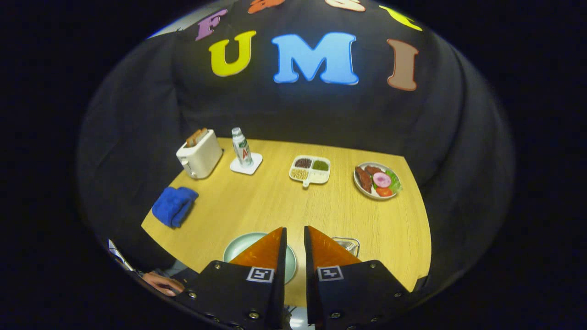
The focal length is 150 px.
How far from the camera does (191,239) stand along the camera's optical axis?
1.200 feet

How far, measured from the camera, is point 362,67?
1.288ft

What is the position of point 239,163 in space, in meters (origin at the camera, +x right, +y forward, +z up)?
(-0.255, 0.637, 0.039)

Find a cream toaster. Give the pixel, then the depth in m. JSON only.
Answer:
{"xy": [200, 154], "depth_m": 0.514}

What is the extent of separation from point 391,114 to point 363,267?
2.206 ft

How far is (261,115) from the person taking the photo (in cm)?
66.6

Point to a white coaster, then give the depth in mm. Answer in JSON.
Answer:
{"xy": [247, 170], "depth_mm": 604}

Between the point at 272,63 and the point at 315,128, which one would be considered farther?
the point at 315,128

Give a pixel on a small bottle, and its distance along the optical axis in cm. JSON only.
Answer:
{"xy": [241, 146], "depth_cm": 53.7}

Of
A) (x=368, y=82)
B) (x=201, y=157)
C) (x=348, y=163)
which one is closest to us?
(x=368, y=82)

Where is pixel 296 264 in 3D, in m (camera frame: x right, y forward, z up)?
(-0.002, 0.310, -0.269)

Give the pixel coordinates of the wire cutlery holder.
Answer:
(349, 244)

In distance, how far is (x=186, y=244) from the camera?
34.8 cm

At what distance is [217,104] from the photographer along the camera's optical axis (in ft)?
2.14

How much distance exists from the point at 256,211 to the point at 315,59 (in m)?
0.67

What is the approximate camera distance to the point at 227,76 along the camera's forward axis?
0.52m

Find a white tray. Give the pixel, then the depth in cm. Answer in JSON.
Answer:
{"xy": [309, 170], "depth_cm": 58.3}

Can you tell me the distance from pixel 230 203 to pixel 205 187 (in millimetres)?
174

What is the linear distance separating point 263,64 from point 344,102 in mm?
390

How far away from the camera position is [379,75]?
1.308 ft

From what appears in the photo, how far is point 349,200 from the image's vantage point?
0.49m

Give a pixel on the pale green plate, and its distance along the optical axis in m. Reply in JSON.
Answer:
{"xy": [240, 245], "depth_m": 0.345}

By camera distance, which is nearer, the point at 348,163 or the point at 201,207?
the point at 201,207
